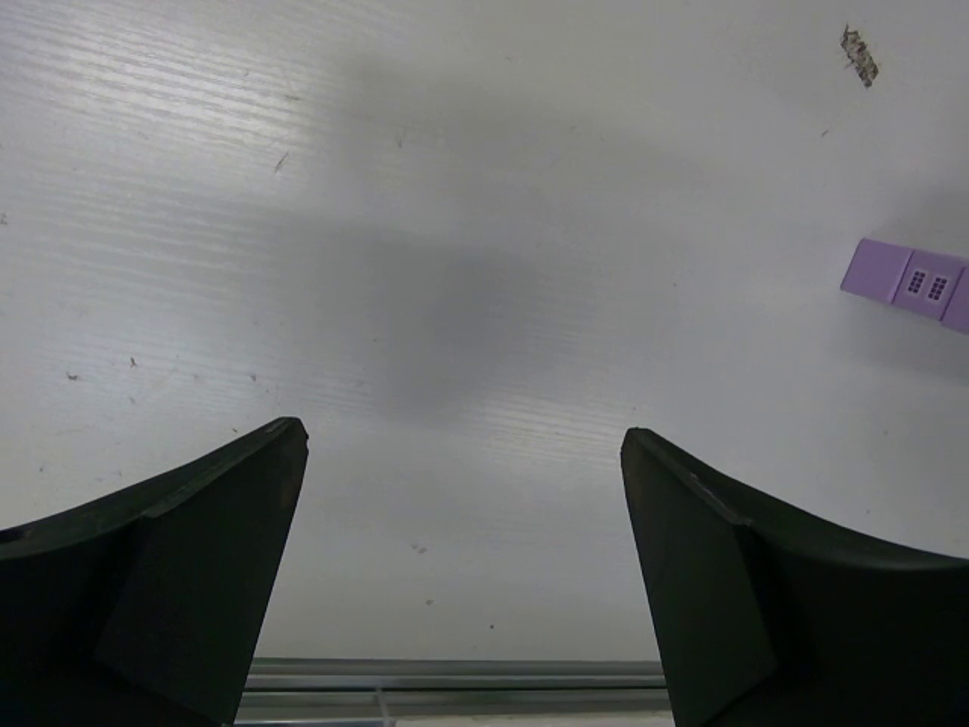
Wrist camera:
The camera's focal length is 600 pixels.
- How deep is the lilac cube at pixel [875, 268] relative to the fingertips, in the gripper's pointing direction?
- 16.4 centimeters
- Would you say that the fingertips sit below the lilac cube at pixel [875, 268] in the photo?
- yes
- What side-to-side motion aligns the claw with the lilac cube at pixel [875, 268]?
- 21.6 centimeters right
